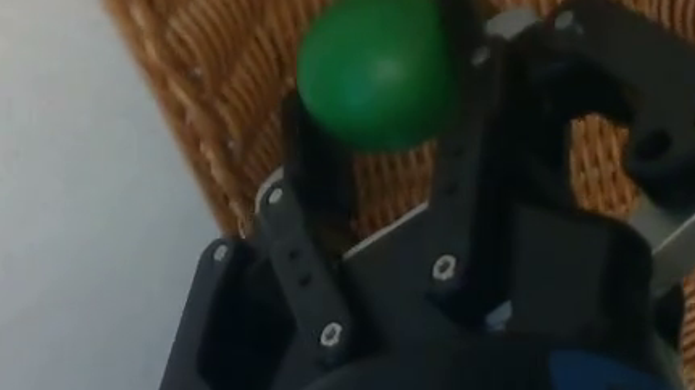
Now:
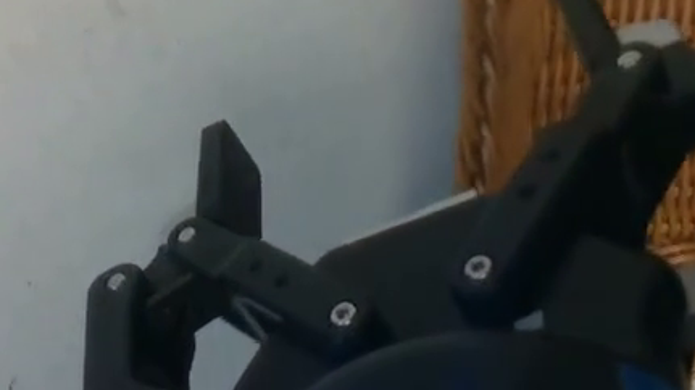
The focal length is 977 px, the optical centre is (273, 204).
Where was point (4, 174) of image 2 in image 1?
out of view
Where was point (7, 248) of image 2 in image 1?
out of view
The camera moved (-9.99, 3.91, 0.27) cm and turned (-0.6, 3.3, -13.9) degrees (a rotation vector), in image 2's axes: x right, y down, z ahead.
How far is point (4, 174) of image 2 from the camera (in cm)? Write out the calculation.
Same point in image 1: out of view, so can't triangulate
Depth by eye ≈ 43.6 cm
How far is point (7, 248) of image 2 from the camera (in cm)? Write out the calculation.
Same point in image 1: out of view, so can't triangulate
Depth by eye ≈ 46.4 cm
